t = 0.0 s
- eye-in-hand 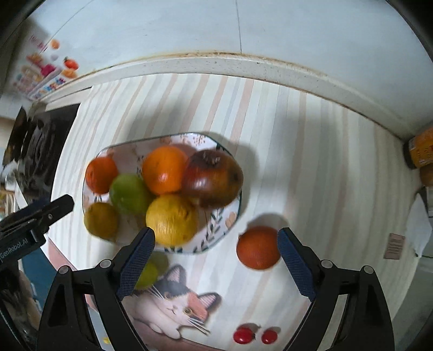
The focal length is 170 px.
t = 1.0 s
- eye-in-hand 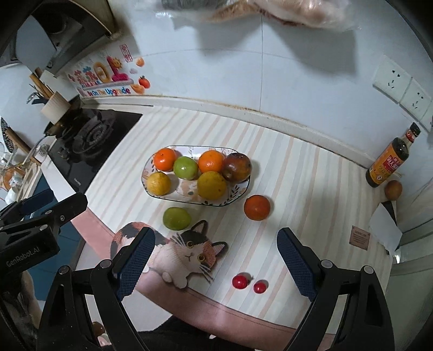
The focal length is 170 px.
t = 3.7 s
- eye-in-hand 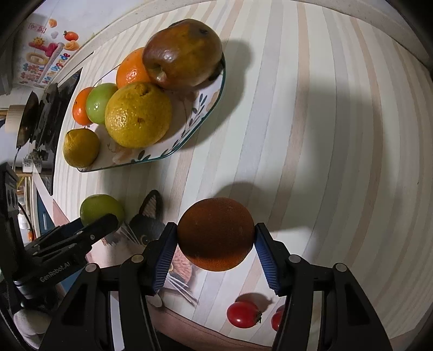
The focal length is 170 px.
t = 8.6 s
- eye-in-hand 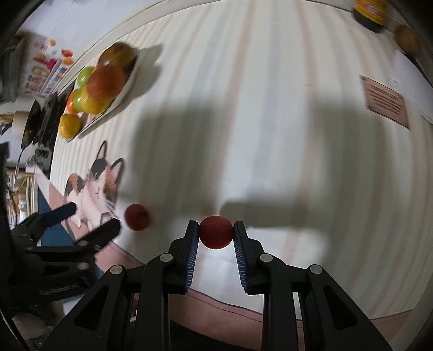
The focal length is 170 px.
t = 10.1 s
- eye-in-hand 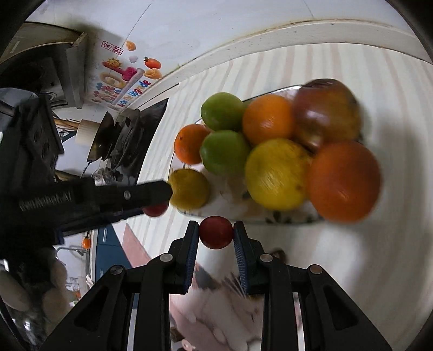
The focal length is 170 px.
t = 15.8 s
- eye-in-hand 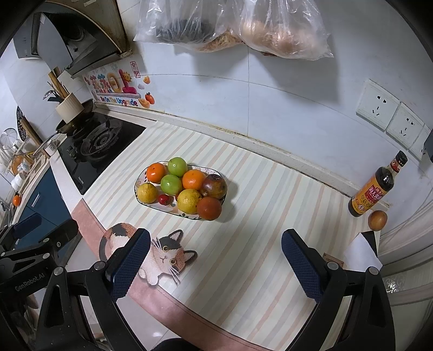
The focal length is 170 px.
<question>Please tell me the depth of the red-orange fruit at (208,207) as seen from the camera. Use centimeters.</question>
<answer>34.9 centimeters</answer>
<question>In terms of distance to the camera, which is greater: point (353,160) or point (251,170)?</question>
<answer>point (251,170)</answer>
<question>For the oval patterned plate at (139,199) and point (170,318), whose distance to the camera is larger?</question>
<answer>the oval patterned plate at (139,199)</answer>
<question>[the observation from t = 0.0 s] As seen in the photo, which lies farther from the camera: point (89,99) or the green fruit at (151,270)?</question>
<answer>point (89,99)</answer>
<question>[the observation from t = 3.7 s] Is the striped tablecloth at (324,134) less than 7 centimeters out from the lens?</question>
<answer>no</answer>
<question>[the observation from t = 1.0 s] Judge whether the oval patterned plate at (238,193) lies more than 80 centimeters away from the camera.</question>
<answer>no</answer>
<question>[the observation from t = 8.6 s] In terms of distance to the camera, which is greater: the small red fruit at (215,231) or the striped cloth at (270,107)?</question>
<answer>the striped cloth</answer>
